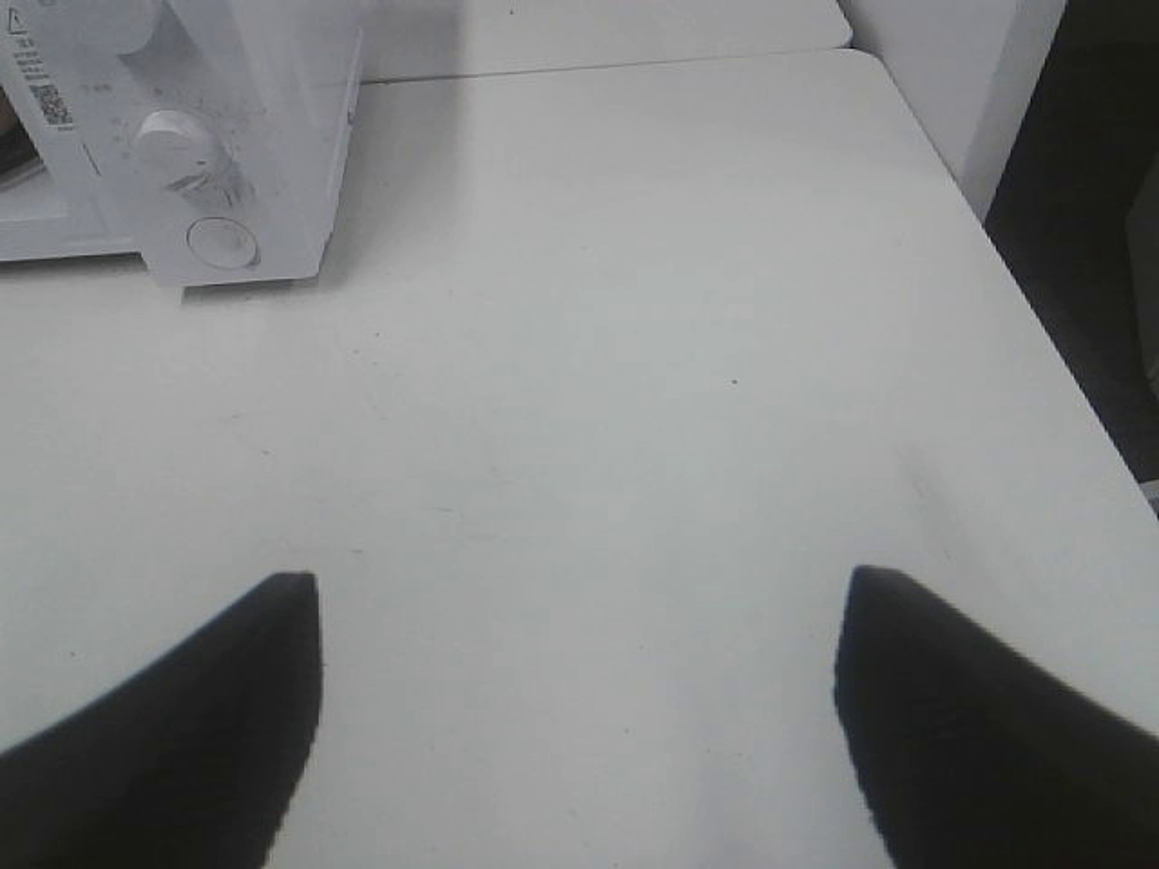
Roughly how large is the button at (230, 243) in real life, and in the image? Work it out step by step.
Actual size ≈ 3.6 cm
Edge pixels: (189, 243), (256, 243)
Size in pixels = 256 - 189 = 67 px
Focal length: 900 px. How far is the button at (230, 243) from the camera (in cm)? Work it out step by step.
Depth = focal length · actual size / size in pixels = 900 · 3.6 / 67 = 48.4 cm
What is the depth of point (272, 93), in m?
0.46
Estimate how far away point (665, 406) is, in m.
0.47
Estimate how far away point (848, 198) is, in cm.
58.6
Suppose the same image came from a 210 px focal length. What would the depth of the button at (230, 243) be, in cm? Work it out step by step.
Depth = focal length · actual size / size in pixels = 210 · 3.6 / 67 = 11.3 cm
